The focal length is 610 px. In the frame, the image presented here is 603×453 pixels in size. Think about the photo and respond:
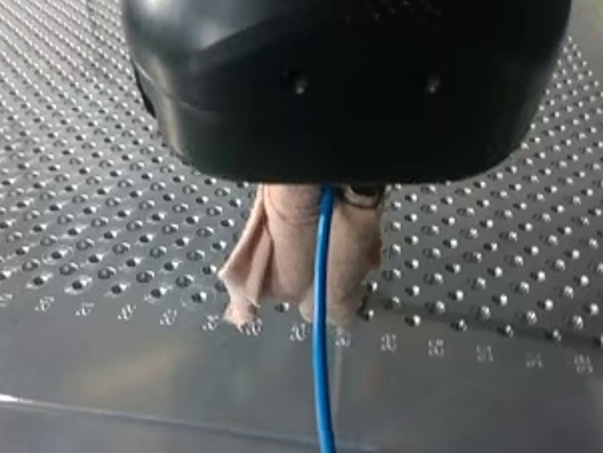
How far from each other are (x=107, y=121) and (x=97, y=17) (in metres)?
0.233

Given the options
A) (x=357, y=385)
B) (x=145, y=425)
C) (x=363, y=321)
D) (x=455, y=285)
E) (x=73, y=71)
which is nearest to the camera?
(x=145, y=425)

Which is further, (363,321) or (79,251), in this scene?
(79,251)

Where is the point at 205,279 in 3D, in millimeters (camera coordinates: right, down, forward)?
(-48, 26, 299)

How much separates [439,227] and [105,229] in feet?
0.601

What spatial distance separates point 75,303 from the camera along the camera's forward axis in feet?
0.922

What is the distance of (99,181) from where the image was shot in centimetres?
37.1

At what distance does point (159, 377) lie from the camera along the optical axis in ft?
0.809

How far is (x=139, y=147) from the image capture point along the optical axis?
1.325ft

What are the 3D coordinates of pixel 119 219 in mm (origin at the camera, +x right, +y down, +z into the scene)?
(-102, -4, 338)

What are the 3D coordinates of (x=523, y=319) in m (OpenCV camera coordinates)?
(0.101, 0.043, 0.282)

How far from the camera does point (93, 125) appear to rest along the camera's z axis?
0.432m

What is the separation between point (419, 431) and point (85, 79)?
39.5cm

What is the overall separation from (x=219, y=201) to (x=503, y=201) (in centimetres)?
16.5

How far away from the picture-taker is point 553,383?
0.251 metres

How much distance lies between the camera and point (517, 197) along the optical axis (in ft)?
1.187

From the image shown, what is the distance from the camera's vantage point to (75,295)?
0.937 feet

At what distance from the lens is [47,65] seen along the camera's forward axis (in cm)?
51.5

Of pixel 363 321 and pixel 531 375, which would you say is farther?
pixel 363 321

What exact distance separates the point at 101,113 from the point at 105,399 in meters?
0.269

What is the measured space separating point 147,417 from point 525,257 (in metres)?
0.204

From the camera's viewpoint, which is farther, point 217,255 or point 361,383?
point 217,255

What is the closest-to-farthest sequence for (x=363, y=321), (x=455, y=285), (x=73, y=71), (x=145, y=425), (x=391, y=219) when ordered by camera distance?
(x=145, y=425)
(x=363, y=321)
(x=455, y=285)
(x=391, y=219)
(x=73, y=71)
